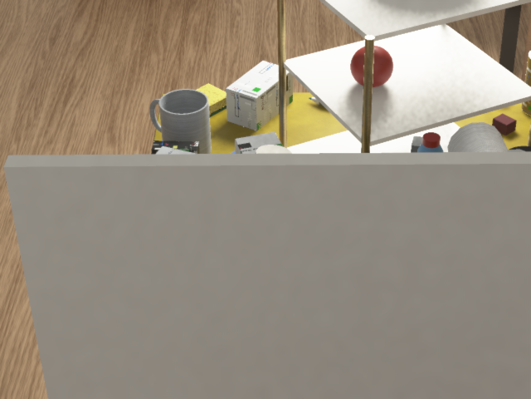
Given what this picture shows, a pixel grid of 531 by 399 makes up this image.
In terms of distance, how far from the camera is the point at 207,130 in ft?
6.565

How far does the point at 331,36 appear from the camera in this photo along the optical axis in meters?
3.862

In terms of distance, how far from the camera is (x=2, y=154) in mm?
3302

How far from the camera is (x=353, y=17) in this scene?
1655 mm

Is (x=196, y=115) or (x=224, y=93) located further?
(x=224, y=93)

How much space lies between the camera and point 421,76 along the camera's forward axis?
1.870m

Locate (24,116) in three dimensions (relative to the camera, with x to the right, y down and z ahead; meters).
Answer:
(-0.751, -0.257, 3.471)

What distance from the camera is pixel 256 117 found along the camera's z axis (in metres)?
2.076

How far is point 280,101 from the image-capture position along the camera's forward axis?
196.4 centimetres

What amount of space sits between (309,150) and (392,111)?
0.908 feet

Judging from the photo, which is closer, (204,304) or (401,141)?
(204,304)

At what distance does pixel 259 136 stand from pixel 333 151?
0.358 meters

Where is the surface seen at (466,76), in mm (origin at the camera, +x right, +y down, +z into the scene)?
(337, -205, 1865)

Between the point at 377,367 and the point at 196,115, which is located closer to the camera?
the point at 377,367

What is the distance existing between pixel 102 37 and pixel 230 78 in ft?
1.786

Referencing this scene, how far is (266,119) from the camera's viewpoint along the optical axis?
6.925ft

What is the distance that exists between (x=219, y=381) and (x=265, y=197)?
0.252m
